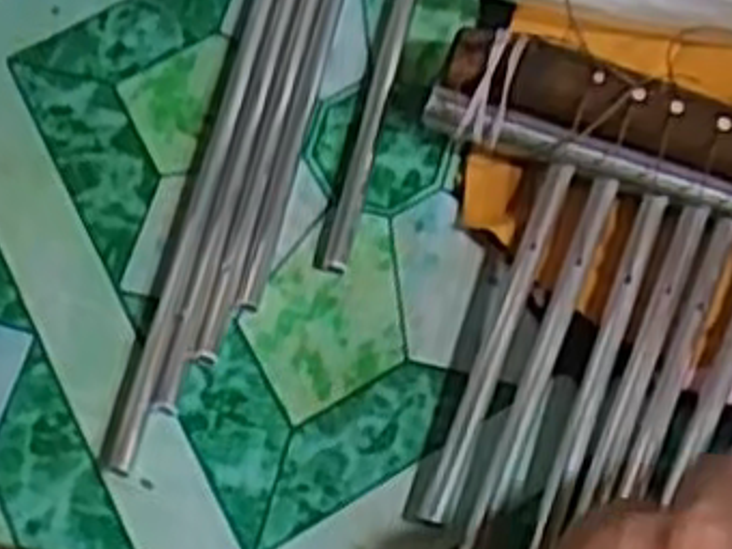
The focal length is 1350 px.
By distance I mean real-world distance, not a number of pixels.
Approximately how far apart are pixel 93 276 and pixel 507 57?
0.398 feet

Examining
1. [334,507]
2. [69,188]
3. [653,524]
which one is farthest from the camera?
[69,188]

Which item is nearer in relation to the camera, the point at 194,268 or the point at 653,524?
the point at 653,524

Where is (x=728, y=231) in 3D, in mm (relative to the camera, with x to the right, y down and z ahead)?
(91, -11, 339)

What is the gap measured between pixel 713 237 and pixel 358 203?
0.300ft

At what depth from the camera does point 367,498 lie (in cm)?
32.3

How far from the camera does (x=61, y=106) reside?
373mm

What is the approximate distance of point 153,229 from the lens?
1.169 ft

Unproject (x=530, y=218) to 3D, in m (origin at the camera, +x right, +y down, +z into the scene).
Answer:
(0.042, -0.014, 0.344)

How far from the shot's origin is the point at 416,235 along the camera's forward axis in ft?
1.165

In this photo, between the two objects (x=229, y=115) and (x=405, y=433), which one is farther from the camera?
(x=229, y=115)

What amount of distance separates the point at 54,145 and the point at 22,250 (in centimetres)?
3.3

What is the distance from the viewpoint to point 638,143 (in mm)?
341

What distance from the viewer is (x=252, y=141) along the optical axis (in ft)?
1.190

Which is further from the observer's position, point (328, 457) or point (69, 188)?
point (69, 188)

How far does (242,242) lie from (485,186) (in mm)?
66

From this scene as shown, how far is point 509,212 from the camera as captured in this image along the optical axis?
35.2 centimetres

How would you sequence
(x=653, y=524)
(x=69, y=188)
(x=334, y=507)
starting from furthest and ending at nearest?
(x=69, y=188) → (x=334, y=507) → (x=653, y=524)

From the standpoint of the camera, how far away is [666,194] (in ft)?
1.120

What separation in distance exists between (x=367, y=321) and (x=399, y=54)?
8.0cm

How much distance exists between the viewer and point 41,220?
1.173 feet

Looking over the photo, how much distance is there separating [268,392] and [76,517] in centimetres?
5.5

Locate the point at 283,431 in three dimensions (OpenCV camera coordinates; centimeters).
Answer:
(-2.0, 3.8, 33.1)
